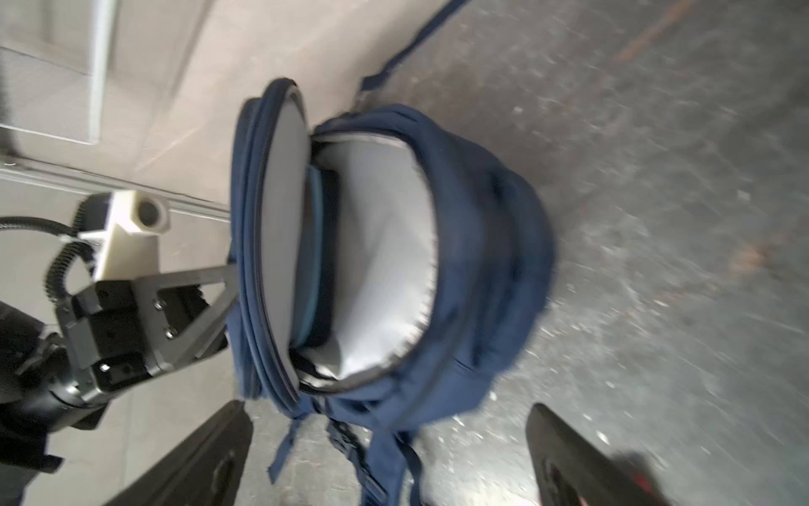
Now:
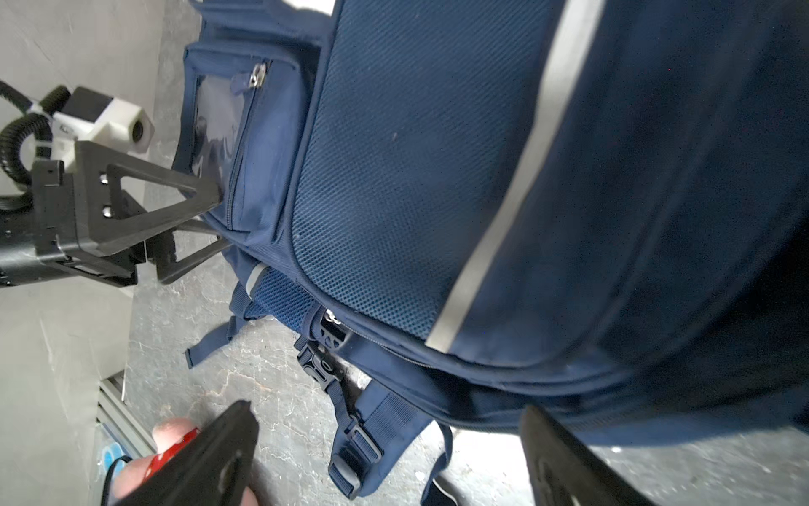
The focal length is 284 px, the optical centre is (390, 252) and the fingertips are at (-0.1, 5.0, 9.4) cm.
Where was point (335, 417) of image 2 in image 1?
[357, 475]
